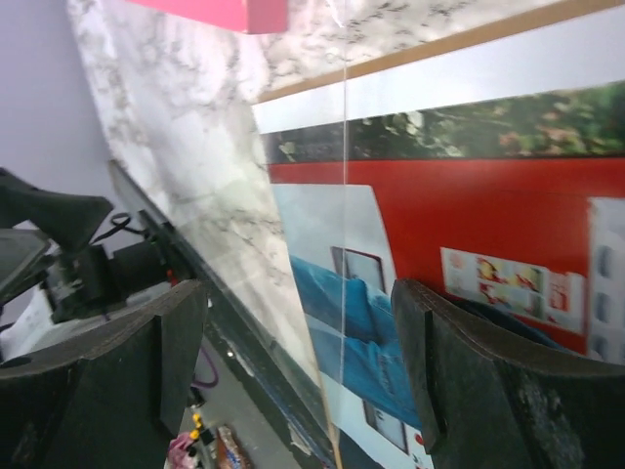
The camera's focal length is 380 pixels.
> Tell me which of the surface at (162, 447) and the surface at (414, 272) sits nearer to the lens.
The surface at (162, 447) is closer.
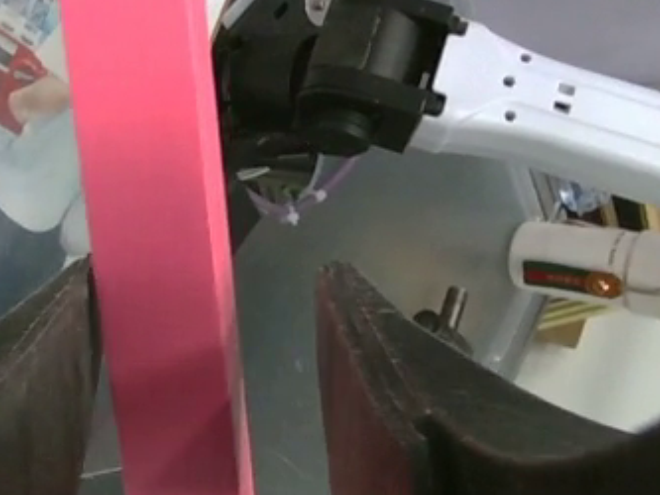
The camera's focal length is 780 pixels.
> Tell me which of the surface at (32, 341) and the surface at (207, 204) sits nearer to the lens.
The surface at (32, 341) is closer.
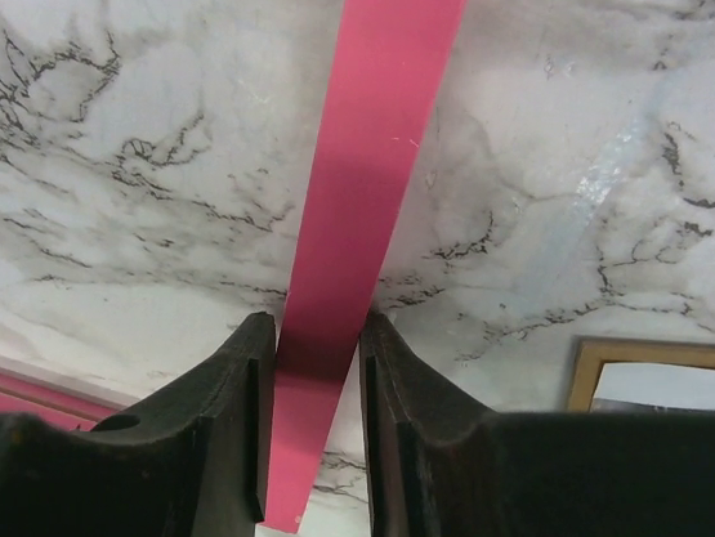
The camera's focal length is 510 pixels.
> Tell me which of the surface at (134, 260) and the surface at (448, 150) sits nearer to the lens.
The surface at (448, 150) is closer.
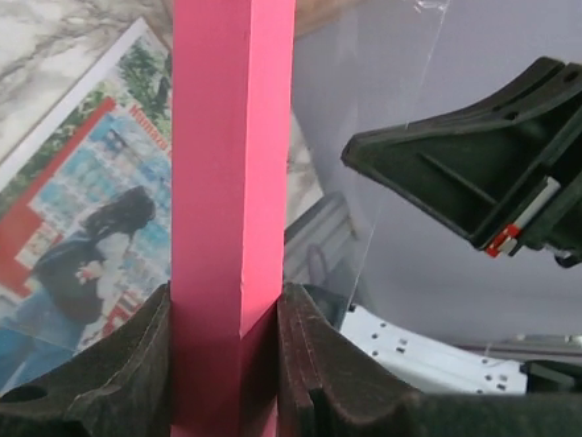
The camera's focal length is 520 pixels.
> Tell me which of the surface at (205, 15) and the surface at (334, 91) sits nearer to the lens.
The surface at (205, 15) is closer.
